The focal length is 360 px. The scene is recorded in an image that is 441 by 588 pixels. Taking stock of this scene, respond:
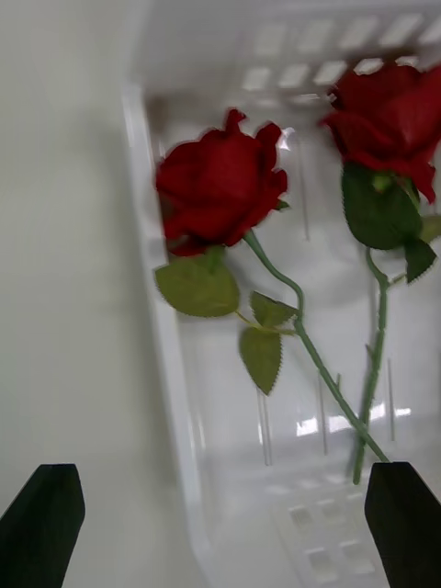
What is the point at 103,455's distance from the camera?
28.3 centimetres

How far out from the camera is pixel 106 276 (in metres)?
0.266

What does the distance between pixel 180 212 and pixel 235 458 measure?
0.660 ft

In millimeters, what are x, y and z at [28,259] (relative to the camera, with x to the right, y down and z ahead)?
(-135, -26, 258)

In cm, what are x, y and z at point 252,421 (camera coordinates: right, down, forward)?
(2.9, 10.0, 28.7)

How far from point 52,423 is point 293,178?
0.854ft

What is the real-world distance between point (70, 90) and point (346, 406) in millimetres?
313

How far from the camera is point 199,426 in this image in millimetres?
283

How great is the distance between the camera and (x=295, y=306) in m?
0.281

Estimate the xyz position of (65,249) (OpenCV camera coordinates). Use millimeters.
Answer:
(-109, -33, 260)

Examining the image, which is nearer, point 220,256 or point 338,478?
point 220,256

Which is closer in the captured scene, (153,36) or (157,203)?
(153,36)

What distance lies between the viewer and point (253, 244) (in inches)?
9.91

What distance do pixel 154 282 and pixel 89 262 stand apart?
64 mm

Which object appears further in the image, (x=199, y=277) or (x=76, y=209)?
(x=76, y=209)

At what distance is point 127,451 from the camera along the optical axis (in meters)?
0.285

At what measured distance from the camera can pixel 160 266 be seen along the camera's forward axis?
21.9 centimetres

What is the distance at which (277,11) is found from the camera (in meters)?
0.173

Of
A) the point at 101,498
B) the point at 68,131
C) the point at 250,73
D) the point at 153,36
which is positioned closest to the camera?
the point at 153,36

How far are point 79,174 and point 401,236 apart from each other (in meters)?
0.226

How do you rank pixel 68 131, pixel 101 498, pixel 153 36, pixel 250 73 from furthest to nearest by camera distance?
pixel 101 498 > pixel 68 131 > pixel 250 73 > pixel 153 36

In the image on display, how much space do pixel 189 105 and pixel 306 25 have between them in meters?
0.091

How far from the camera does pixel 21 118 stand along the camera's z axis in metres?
0.246
